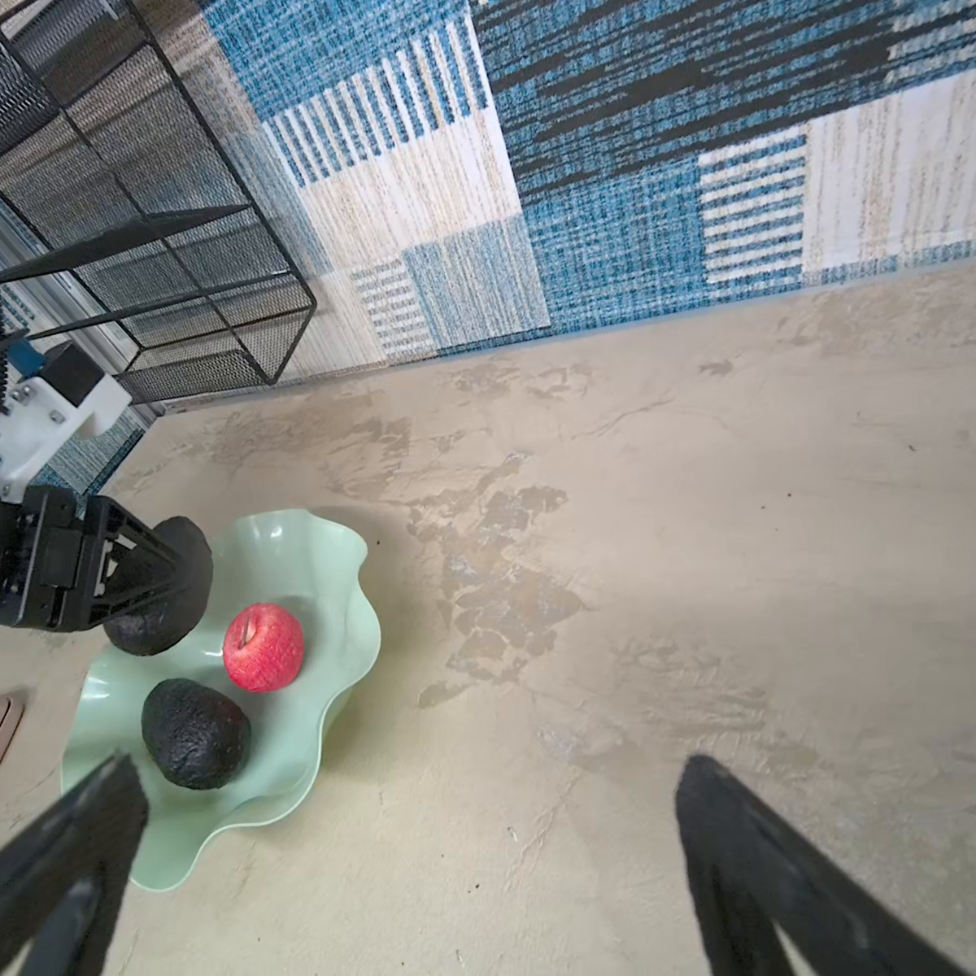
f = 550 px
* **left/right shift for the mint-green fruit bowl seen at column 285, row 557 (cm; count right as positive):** -9.2
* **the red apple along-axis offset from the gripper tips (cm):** 21.7
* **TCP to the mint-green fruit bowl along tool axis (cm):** 29.2
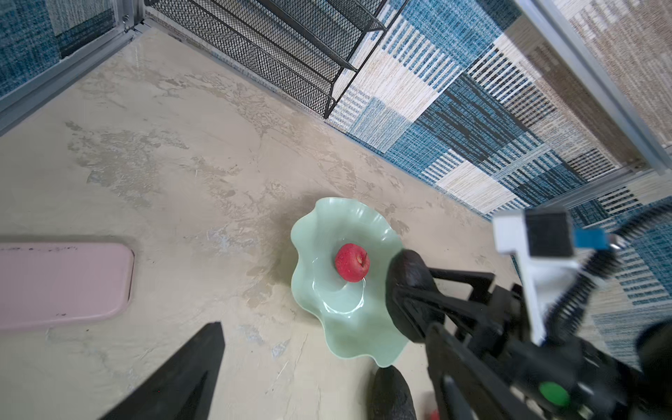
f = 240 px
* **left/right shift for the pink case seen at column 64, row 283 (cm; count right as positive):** -22.8
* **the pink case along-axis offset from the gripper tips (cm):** 9.8
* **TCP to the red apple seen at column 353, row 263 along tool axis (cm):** 22.1
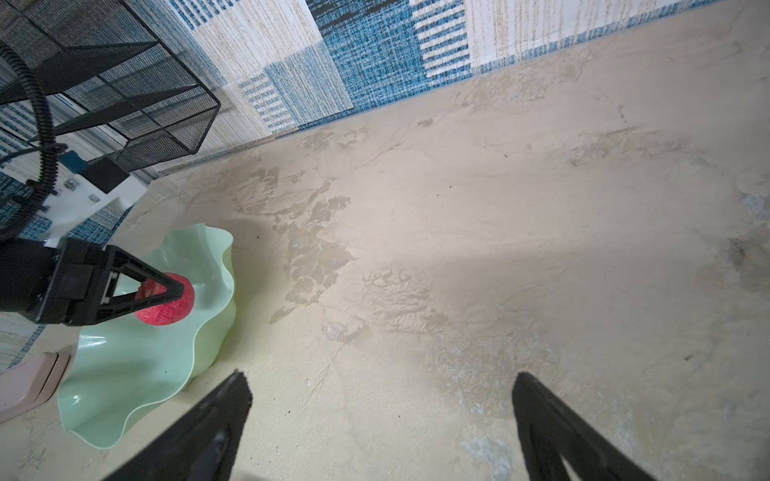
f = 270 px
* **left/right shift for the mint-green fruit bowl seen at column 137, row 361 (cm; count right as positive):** -30.1
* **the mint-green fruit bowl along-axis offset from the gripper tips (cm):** 17.8
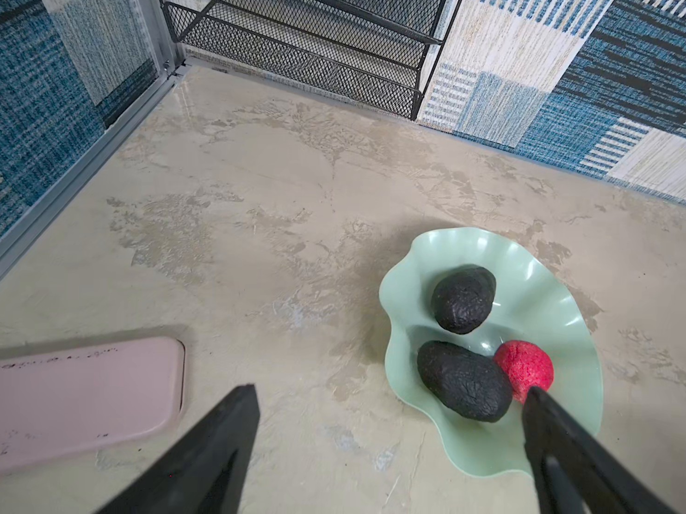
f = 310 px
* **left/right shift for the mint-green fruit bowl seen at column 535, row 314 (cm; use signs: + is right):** 17.5
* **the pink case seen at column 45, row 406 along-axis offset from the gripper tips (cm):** 8.2
